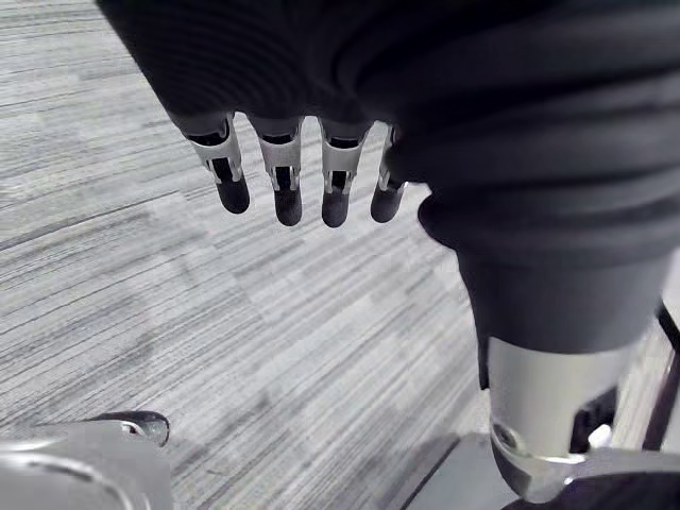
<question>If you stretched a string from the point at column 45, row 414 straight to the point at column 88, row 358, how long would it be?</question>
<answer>around 8.2 cm</answer>
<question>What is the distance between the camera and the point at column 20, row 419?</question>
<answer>around 41.9 cm</answer>
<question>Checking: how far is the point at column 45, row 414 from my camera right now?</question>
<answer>around 43.2 cm</answer>
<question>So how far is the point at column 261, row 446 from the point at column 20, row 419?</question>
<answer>around 32.7 cm</answer>
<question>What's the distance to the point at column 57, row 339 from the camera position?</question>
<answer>around 46.3 cm</answer>
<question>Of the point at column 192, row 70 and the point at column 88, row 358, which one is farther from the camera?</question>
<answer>the point at column 88, row 358</answer>
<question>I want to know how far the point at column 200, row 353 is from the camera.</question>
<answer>around 54.2 cm</answer>
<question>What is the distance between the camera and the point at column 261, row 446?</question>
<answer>around 54.0 cm</answer>
